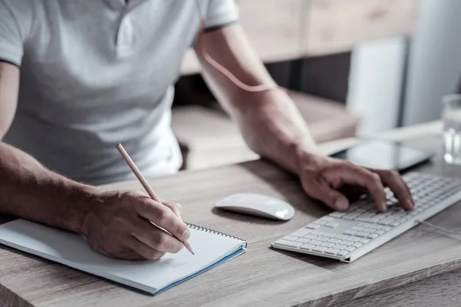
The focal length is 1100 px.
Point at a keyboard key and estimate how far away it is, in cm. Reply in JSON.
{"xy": [289, 243], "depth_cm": 136.6}
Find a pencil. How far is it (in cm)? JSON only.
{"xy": [144, 183], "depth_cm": 132.8}
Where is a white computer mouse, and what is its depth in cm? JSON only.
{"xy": [257, 206], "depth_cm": 147.1}
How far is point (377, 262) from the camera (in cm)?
133.7
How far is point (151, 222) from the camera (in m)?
1.28
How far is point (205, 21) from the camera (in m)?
1.87
